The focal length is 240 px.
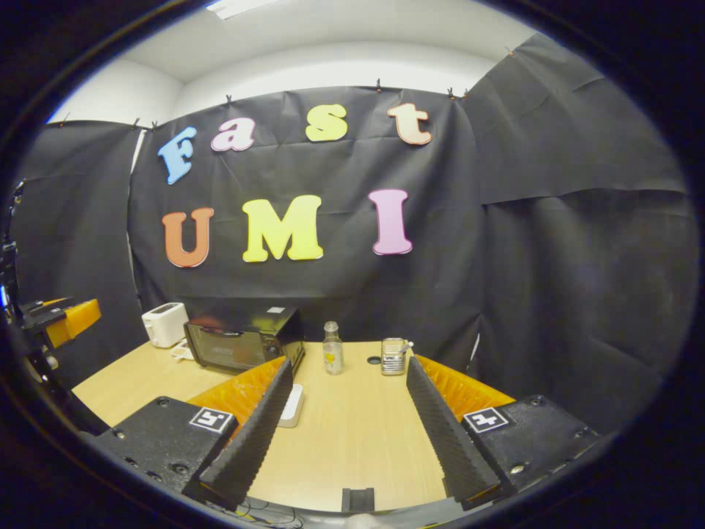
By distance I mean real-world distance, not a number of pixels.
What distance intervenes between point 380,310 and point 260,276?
571 mm

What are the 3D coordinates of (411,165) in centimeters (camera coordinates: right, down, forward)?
(26.8, -50.4, 94.9)

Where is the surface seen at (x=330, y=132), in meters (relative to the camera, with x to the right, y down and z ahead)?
(-0.100, -0.711, 0.951)

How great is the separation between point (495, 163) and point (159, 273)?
1784 millimetres

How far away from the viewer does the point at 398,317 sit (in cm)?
103.0

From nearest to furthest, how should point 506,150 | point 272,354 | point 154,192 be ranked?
point 272,354
point 506,150
point 154,192

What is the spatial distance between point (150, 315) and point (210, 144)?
0.997 meters

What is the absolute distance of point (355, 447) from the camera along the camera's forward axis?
1.157 feet

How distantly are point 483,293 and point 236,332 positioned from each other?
41.00 inches

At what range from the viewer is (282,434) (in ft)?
1.271

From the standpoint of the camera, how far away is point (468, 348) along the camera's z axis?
1.045 meters

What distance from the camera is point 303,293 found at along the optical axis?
101.5 centimetres

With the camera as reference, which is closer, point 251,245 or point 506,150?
point 506,150

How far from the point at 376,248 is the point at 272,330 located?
1.880 feet

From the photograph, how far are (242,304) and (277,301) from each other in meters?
0.179

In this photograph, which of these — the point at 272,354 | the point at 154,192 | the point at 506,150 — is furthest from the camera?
the point at 154,192

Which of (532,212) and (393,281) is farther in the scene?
(393,281)

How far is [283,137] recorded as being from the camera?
0.951 meters

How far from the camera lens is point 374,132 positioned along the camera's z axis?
0.947 metres

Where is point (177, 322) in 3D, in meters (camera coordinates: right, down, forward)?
(-0.791, 0.290, 0.817)

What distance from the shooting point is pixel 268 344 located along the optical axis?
59.5cm

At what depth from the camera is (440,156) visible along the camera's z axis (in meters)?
0.930
